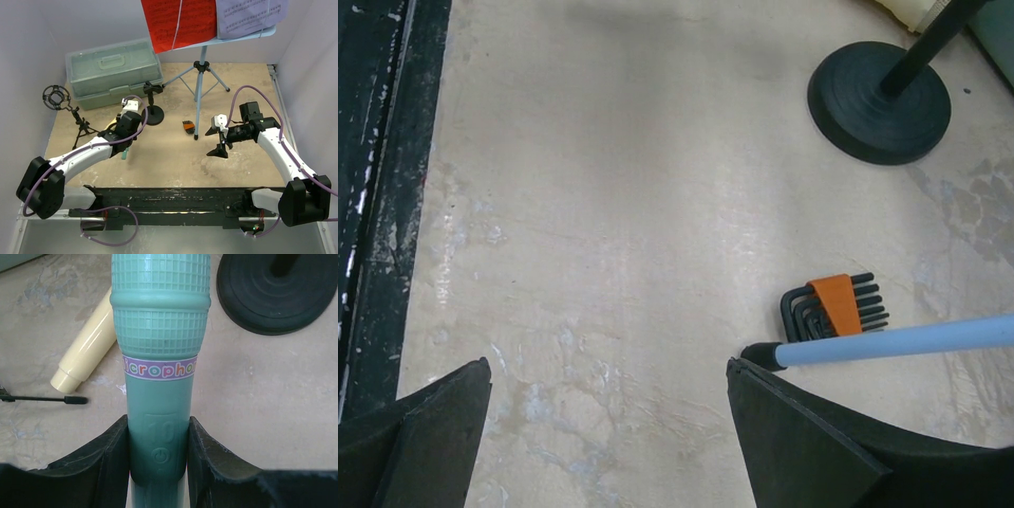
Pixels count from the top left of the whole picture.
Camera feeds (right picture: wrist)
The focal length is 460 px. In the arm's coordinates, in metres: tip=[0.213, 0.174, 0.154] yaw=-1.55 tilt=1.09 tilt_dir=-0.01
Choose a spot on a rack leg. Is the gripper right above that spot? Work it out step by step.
Rack leg: at (899, 339)
Spot straight below the gripper: (597, 400)
Offset right in the picture ≈ 0.143 m
Offset up in the picture ≈ 0.021 m
Picture right, in the arm's axes = (cos(yaw), sin(yaw)) = (cos(-1.55), sin(-1.55)) = (0.021, -1.000)
Picture up, in the arm's axes = (-sin(yaw), cos(yaw)) = (1.000, 0.021)
Move = offset right · picture right + offset up · picture up = 0.143 · (0.021, -1.000) + 0.021 · (1.000, 0.021) = (0.024, -0.143) m
Goal = tip + move = (0.213, 0.174) + (0.024, -0.143) = (0.237, 0.031) m
Distance to move = √(0.024² + (-0.143)²) = 0.145 m
Lined up (within 0.02 m)? 0.145 ≥ 0.02, so no
